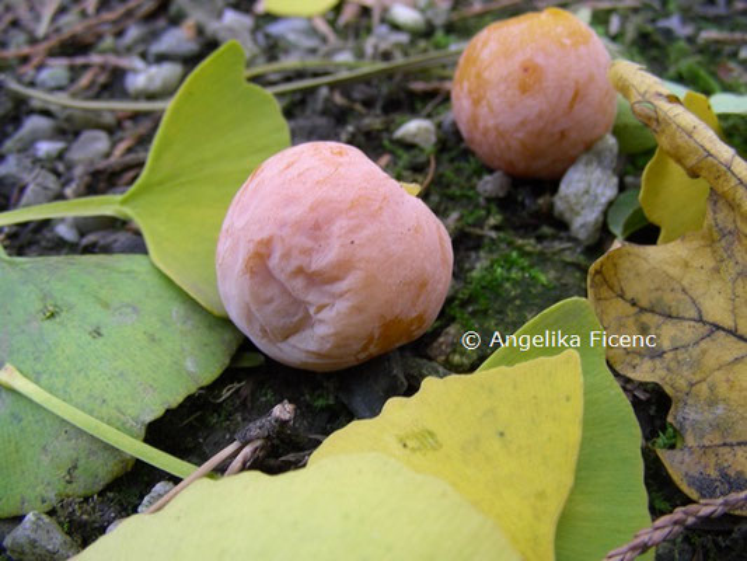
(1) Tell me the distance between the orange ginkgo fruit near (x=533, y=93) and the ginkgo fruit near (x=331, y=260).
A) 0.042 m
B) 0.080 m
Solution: A
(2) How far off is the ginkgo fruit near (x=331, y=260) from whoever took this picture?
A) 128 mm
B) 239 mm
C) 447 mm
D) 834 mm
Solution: A
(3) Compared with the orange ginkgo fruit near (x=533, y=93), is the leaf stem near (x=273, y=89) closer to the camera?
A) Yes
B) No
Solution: B
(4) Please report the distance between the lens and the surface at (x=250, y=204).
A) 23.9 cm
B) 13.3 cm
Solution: B
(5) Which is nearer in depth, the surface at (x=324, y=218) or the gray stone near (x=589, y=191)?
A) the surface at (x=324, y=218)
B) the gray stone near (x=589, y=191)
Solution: A
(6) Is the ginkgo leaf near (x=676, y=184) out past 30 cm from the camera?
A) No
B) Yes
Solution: A
